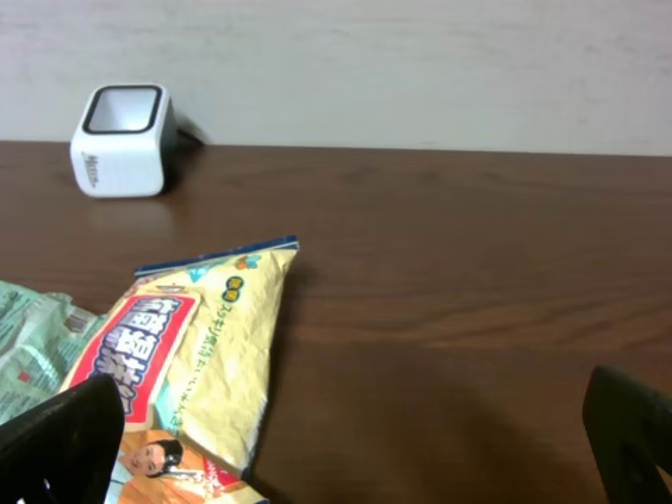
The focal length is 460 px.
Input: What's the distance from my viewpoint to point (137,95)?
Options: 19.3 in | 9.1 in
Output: 19.3 in
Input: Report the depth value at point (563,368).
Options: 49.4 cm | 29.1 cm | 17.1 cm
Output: 29.1 cm
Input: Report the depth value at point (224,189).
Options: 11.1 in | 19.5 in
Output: 19.5 in
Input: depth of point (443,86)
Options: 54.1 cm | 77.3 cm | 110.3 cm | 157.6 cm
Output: 54.1 cm
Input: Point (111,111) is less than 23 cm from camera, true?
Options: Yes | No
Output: No
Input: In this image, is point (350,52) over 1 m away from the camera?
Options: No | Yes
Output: No
